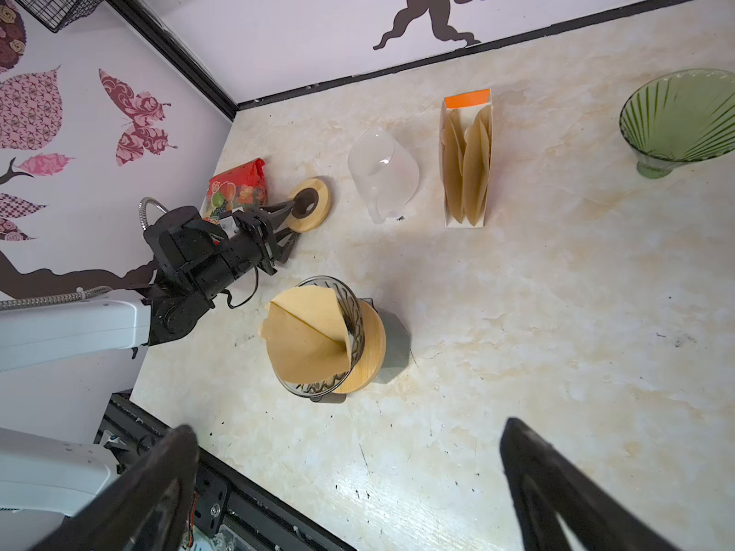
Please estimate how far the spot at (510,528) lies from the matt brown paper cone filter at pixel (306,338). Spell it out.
eleven inches
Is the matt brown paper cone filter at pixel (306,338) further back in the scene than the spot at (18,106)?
no
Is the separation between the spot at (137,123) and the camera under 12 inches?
no
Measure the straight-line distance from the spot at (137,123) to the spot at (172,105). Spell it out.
four inches
